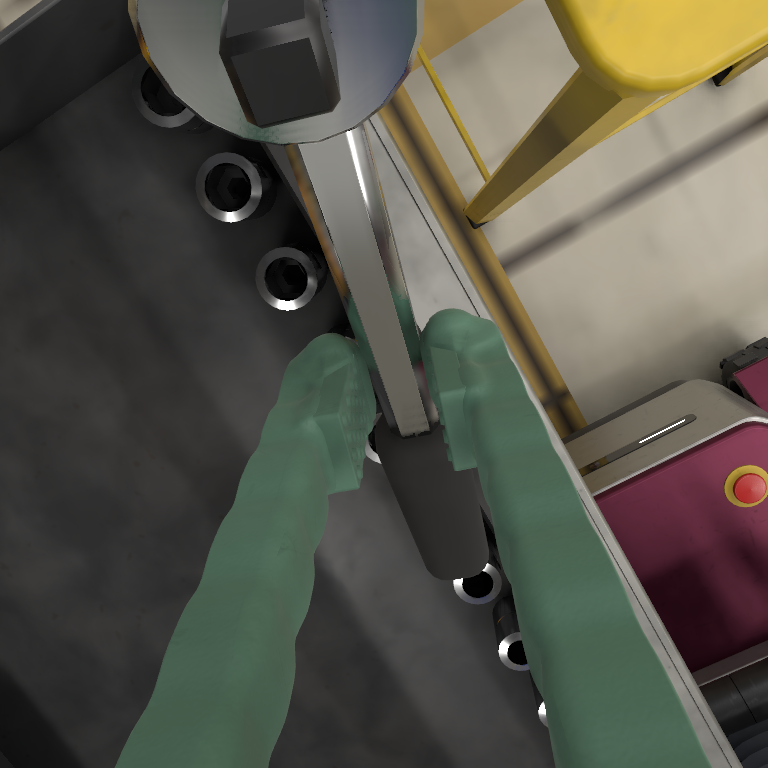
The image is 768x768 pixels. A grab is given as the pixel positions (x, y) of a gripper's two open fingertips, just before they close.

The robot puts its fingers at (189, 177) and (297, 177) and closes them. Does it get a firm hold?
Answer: Yes

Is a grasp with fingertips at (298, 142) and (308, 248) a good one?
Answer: No

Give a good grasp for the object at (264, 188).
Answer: [[244, 134], [244, 239]]

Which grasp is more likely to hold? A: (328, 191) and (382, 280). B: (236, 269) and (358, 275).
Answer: B

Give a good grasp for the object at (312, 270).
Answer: [[269, 228], [322, 315]]

